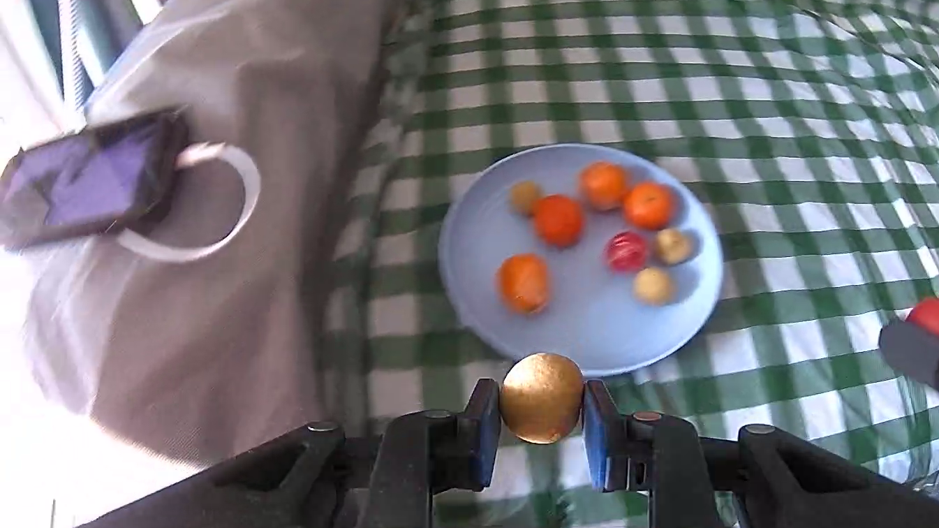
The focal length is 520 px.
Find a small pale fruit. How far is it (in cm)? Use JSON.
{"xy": [541, 394], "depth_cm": 12.8}
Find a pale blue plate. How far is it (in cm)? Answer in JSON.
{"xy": [591, 322], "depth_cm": 34.2}
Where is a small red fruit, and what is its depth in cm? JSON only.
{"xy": [626, 252], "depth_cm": 34.8}
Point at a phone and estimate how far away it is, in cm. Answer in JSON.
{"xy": [106, 177], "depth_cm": 19.3}
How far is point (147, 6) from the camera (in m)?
0.522
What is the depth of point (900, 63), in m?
0.510
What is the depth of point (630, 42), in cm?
52.8
